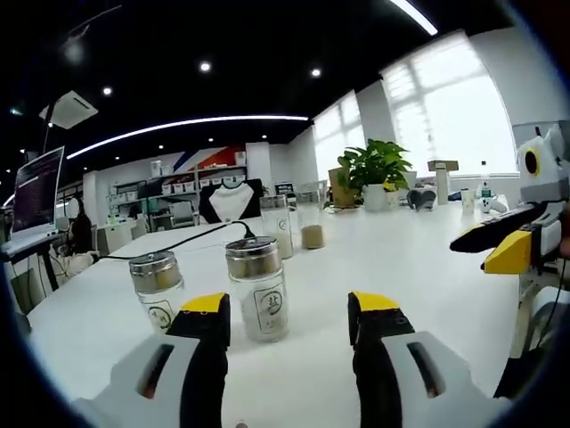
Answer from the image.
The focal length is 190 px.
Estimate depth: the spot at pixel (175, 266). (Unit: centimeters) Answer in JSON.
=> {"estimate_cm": 12.4}
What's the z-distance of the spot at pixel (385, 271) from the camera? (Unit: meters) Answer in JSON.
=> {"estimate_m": 0.241}
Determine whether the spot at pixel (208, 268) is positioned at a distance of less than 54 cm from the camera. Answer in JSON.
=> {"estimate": true}
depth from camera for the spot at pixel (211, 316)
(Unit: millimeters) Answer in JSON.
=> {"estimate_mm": 76}
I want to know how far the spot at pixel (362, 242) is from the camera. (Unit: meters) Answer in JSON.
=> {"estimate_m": 0.397}
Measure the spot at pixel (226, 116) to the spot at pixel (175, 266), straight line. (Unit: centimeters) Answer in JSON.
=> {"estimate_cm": 395.5}
